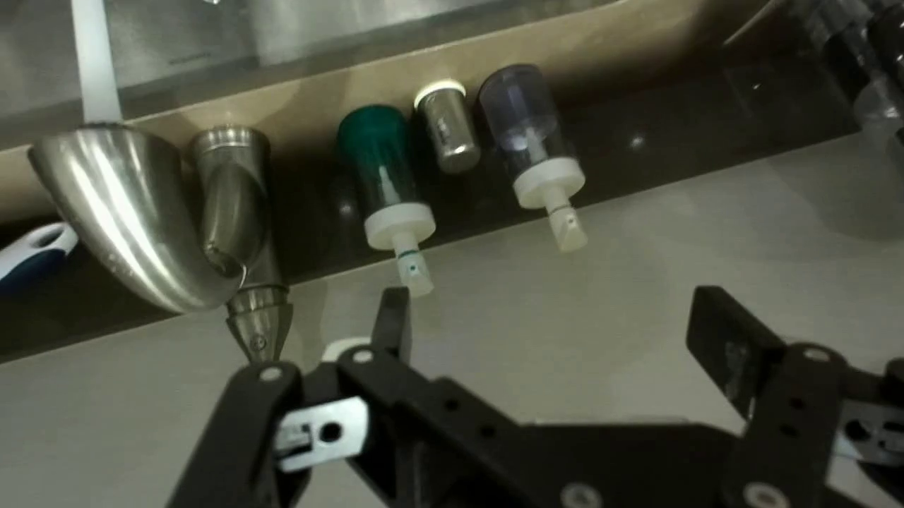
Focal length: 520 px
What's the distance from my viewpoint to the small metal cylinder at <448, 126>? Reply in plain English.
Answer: The depth is 44.2 cm.
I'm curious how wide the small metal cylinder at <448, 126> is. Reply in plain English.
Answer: Around 3.8 cm across.
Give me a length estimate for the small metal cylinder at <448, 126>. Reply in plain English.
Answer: It's 8.3 cm long.
